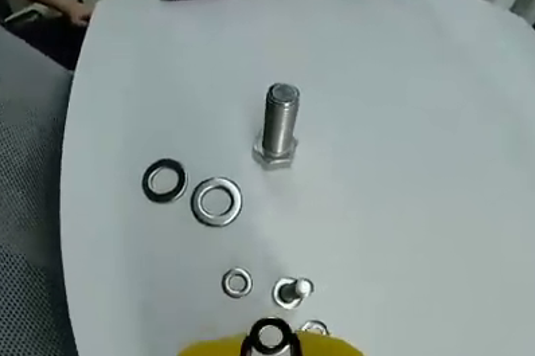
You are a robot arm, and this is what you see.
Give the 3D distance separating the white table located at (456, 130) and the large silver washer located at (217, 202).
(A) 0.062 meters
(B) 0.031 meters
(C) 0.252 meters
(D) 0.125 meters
(C) 0.252 meters
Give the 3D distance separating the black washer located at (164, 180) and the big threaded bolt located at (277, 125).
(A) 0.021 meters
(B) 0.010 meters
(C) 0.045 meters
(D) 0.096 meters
(D) 0.096 meters
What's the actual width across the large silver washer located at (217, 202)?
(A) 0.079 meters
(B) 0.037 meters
(B) 0.037 meters
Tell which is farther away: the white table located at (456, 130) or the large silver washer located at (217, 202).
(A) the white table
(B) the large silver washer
(A) the white table
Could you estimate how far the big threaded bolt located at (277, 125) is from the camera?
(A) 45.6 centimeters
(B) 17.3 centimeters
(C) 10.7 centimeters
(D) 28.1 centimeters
(B) 17.3 centimeters
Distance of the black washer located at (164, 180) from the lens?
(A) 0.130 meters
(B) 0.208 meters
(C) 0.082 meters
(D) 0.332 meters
(B) 0.208 meters
